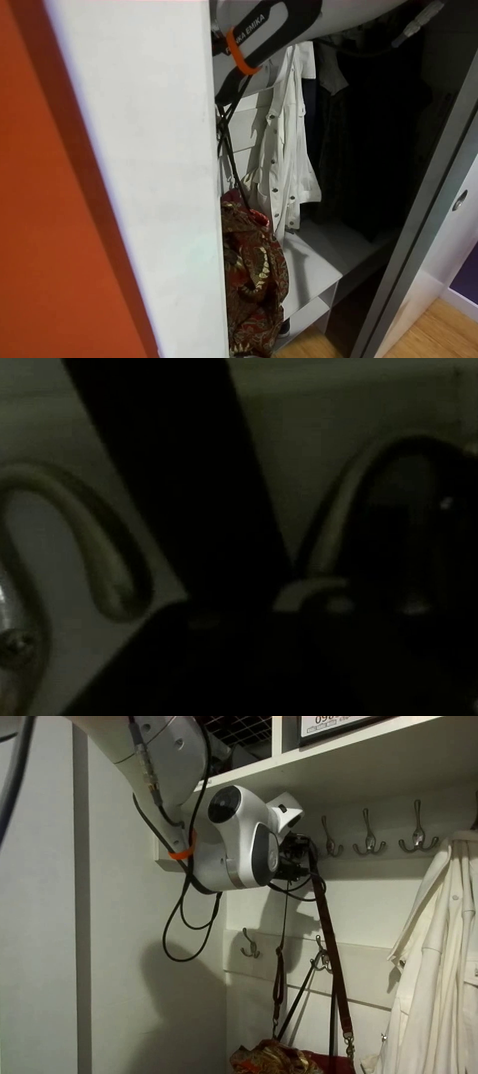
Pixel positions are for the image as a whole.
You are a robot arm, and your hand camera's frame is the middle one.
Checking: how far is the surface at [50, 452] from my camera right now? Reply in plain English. Its depth is about 16.5cm.
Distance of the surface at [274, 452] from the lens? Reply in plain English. The depth is 16.5cm.
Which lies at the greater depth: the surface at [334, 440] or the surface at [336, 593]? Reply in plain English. The surface at [334, 440].
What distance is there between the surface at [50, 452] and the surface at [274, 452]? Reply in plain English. approx 4.1cm
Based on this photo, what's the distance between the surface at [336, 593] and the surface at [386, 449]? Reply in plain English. That's roughly 4.2cm.
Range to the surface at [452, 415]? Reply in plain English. Estimated at 16.1cm.
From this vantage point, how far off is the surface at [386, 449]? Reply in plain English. It's about 15.8cm away.
